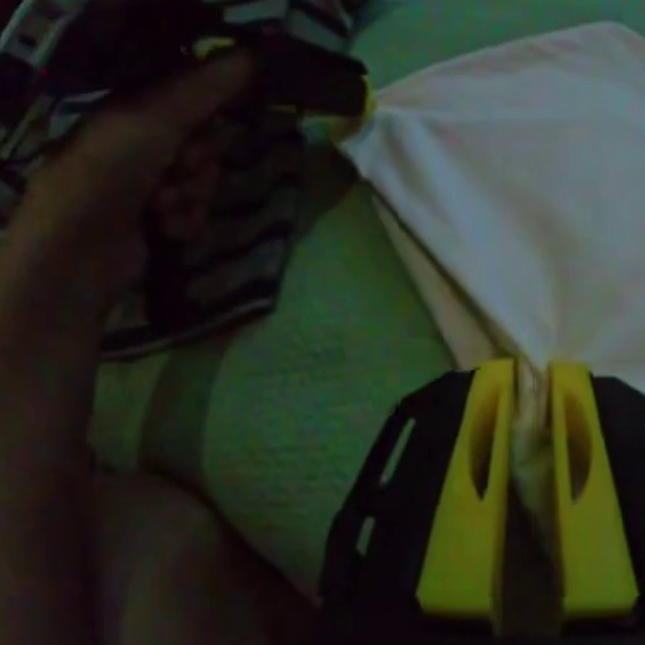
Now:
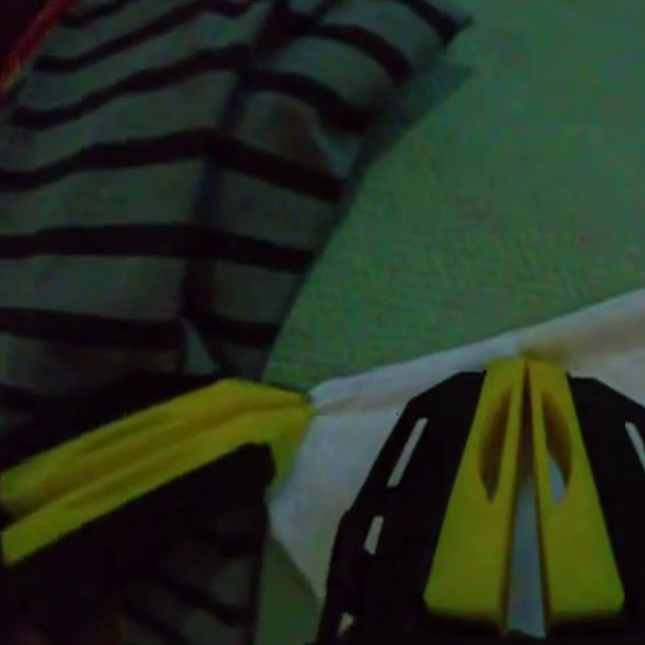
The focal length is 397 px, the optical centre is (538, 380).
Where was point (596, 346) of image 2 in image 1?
[507, 62]
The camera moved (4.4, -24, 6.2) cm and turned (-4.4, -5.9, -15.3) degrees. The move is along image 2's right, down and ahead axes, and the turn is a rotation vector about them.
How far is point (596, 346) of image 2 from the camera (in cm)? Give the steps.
Match in image 1: (507, 62)
Lens distortion: too large to triangulate
Depth ~ 16.4 cm
